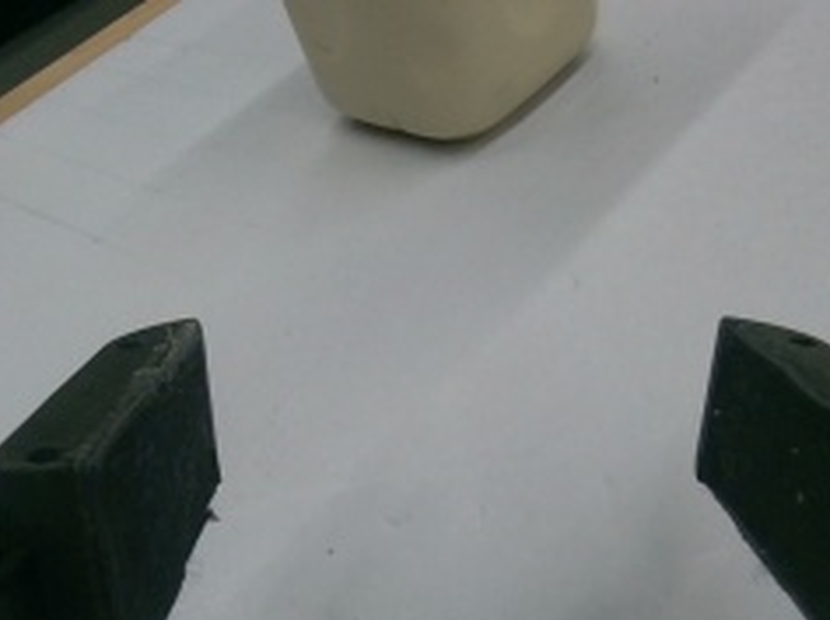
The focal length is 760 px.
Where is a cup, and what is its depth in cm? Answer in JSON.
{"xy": [439, 61], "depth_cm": 22.0}
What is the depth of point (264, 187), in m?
0.264
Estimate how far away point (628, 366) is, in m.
0.172
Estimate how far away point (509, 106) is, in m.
0.239
